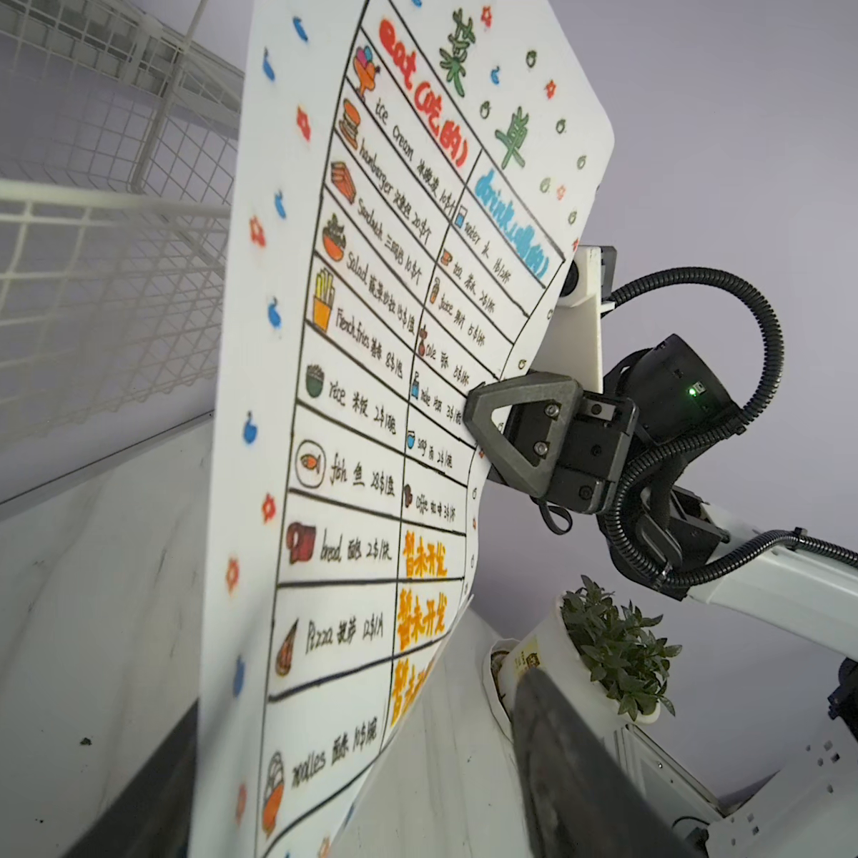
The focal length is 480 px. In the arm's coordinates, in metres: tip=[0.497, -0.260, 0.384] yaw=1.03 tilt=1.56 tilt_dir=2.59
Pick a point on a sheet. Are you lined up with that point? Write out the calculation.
Sheet: at (425, 138)
Where the gripper would land if lowered straight down: (272, 814)
Offset right in the image ≈ -0.041 m, after correcting for the viewing angle (in raw pixels, the point is right of the landing spot)
Offset up in the image ≈ 0.115 m
Image right, in the arm's axes = (cos(yaw), sin(yaw)) = (cos(1.03), sin(1.03)) = (0.515, 0.857)
Image up, in the arm's axes = (-sin(yaw), cos(yaw)) = (-0.857, 0.515)
Move = offset right × image right + offset up × image up = -0.041 × (0.515, 0.857) + 0.115 × (-0.857, 0.515) = (-0.120, 0.024) m
Goal = tip + move = (0.497, -0.260) + (-0.120, 0.024) = (0.377, -0.236) m
Length of the move = √((-0.120)² + 0.024²) = 0.122 m
Lined up (within 0.02 m)? 0.122 ≥ 0.02, so no
